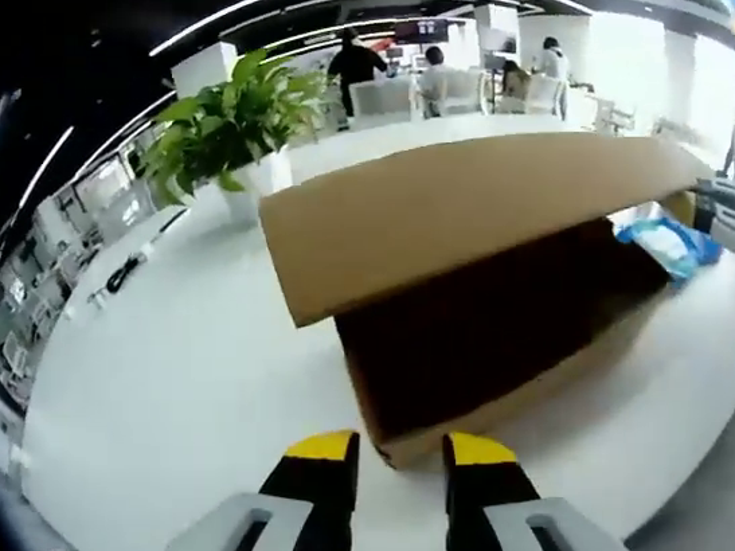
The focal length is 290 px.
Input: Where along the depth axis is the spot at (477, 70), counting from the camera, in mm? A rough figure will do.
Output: 2002 mm
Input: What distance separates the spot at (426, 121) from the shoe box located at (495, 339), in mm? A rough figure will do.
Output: 935 mm
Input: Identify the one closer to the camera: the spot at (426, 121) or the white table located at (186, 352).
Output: the white table located at (186, 352)
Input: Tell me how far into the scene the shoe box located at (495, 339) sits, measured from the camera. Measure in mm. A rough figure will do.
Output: 246 mm
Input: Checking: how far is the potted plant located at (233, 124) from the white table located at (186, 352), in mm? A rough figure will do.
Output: 358 mm
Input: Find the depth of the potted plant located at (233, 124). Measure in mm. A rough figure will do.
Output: 386 mm
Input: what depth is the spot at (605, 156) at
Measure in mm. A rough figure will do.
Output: 134 mm
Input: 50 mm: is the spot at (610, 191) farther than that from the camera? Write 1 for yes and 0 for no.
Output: 1
